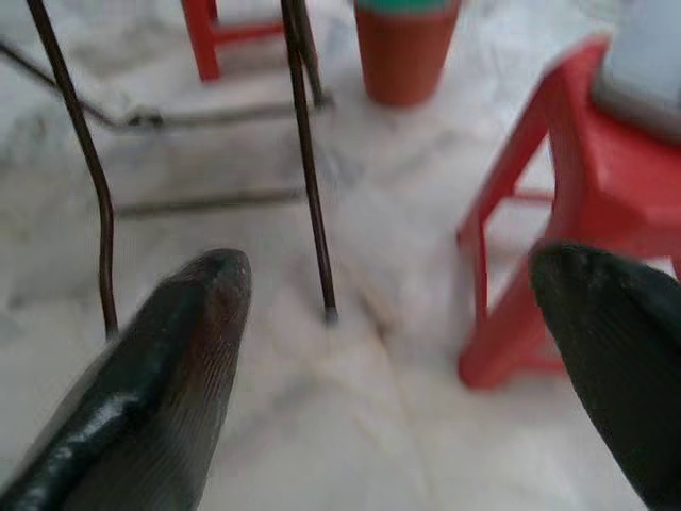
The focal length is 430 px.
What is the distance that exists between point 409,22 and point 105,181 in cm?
66.9

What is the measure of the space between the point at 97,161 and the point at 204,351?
940 millimetres

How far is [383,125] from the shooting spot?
3.082 ft

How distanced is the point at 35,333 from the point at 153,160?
0.408 m

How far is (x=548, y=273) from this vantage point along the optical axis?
0.295 feet

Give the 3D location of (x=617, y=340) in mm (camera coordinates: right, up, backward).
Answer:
(47, -15, -72)

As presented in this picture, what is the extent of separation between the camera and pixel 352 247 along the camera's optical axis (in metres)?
0.826

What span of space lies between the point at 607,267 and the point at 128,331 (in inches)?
3.07

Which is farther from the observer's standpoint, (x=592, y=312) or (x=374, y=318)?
(x=374, y=318)

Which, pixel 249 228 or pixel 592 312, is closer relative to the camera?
pixel 592 312

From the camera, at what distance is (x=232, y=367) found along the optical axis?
8.4 centimetres

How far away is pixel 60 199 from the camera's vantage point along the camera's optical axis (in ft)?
2.935

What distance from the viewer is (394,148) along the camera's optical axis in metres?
0.913

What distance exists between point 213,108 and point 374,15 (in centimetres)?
41.2

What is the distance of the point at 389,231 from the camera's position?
83.5 cm

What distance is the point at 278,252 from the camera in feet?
2.689

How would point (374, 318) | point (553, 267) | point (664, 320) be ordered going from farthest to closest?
point (374, 318) > point (553, 267) > point (664, 320)

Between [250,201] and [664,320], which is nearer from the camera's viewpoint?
[664,320]

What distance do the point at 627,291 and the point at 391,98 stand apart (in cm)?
94.4

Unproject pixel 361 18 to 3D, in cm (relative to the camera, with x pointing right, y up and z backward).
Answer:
(4.6, 45.5, -85.6)

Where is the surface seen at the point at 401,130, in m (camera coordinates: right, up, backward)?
(0.137, 0.254, -0.933)

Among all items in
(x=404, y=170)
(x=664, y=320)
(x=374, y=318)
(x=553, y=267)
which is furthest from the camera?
(x=404, y=170)

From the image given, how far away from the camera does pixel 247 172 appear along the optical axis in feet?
2.967
